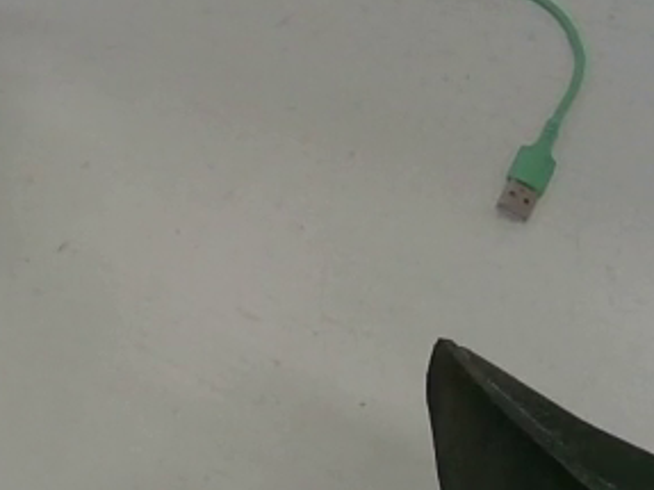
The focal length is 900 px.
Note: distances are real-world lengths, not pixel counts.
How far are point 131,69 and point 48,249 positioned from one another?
0.341 feet

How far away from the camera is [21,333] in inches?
15.29

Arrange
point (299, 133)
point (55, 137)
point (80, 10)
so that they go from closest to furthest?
point (299, 133) → point (55, 137) → point (80, 10)

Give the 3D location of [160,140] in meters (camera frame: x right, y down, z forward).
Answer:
(-0.079, -0.050, 0.419)

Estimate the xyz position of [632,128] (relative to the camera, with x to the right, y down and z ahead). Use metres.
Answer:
(0.116, -0.044, 0.357)

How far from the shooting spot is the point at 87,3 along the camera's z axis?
48.0 centimetres

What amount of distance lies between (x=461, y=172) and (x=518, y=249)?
0.042 m

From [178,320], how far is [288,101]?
11.3 cm

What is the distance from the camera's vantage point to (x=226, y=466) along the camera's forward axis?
0.334 meters

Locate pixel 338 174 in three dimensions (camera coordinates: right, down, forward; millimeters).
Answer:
(4, -30, 383)

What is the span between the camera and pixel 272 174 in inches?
15.44

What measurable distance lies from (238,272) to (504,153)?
0.386ft

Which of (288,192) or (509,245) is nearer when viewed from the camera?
(509,245)

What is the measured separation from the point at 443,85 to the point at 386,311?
10.6 cm

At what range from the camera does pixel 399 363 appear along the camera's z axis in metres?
0.336

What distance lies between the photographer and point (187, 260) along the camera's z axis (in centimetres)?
38.3

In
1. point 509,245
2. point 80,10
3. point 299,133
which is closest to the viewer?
point 509,245

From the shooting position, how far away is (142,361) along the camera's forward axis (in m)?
0.365

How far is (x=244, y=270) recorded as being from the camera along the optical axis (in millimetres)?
373

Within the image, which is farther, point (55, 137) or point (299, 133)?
point (55, 137)

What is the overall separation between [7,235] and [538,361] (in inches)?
9.87

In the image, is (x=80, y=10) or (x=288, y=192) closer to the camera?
(x=288, y=192)

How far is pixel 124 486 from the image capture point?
1.118ft
